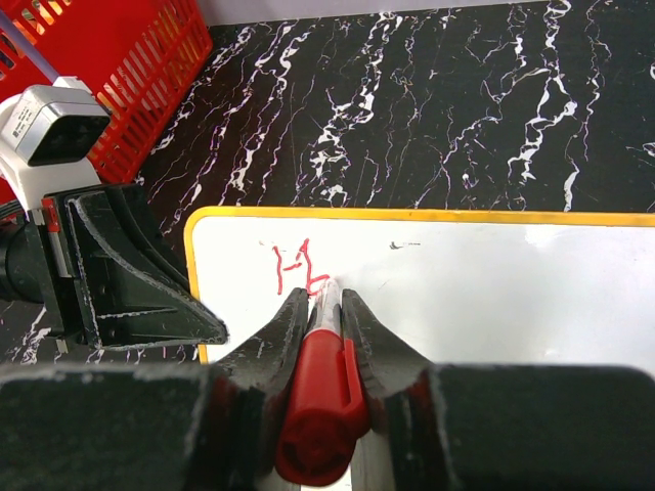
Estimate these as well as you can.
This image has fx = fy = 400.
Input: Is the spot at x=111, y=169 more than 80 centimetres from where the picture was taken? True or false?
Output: false
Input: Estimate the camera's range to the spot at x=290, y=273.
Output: approximately 23 centimetres
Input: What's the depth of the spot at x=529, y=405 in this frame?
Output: approximately 3 centimetres
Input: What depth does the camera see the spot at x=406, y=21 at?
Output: approximately 55 centimetres
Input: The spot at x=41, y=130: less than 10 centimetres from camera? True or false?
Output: false
